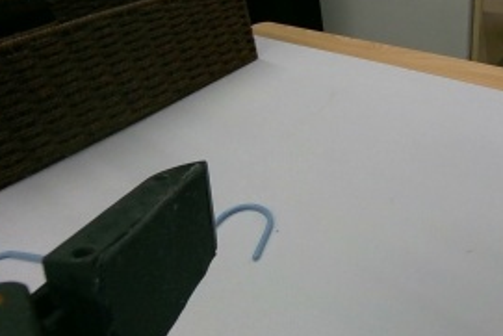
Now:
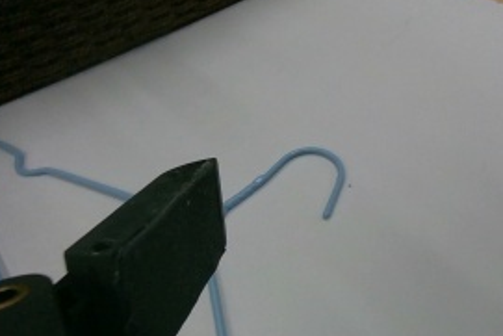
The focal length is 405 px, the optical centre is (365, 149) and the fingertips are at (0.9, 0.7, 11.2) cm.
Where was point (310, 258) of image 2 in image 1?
[240, 295]
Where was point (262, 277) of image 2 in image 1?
[197, 317]
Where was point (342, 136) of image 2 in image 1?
[273, 192]
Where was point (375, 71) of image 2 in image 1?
[304, 137]
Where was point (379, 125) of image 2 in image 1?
[305, 179]
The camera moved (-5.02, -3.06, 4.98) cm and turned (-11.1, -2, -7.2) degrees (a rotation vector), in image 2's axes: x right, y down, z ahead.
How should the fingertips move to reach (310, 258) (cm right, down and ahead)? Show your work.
In image 1: (240, 295)
Lens distortion: small
Without the rotation = (240, 295) rotated by (11.1, 2, 7.2) degrees = (249, 196)
Disparity in y = 196 - 258 = -62 px
Pixels from centre = 196 - 149 = 47 px
Depth = (focal length * move down - pixels from centre * move ahead) / disparity = (405 * (-3.06) - 47 * 4.98) / (-62) = (-1239.3 - 234.06) / (-62) = -1473.36 / (-62) = 23.8 cm
Right of the camera = (x - centre x) * depth / focal length = (310 - 365) * 23.8 / 405 = -3.2 cm
Down from the camera = (y - centre y) * depth / focal length = (258 - 149) * 23.8 / 405 = 6.4 cm
From the fingertips = (right, down, depth) - fingertips = (-3.2, 6.4, 23.8) - (0.9, 0.7, 11.2) = (-4.1, 5.7, 12.6) cm
If I closed now, would that point be between the fingertips? no
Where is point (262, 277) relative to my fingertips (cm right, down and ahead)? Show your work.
In image 1: (197, 317)
Lens distortion: small
Without the rotation = (197, 317) rotated by (11.1, 2, 7.2) degrees = (208, 210)
Disparity in y = 210 - 277 = -67 px
Pixels from centre = 210 - 149 = 61 px
Depth = (focal length * move down - pixels from centre * move ahead) / disparity = (405 * (-3.06) - 61 * 4.98) / (-67) = (-1239.3 - 303.78) / (-67) = -1543.08 / (-67) = 23.0 cm
Right of the camera = (x - centre x) * depth / focal length = (262 - 365) * 23.0 / 405 = -5.8 cm
Down from the camera = (y - centre y) * depth / focal length = (277 - 149) * 23.0 / 405 = 7.3 cm
From the fingertips = (right, down, depth) - fingertips = (-5.8, 7.3, 23.0) - (0.9, 0.7, 11.2) = (-6.7, 6.6, 11.8) cm
If I closed now, would that point be between the fingertips? no
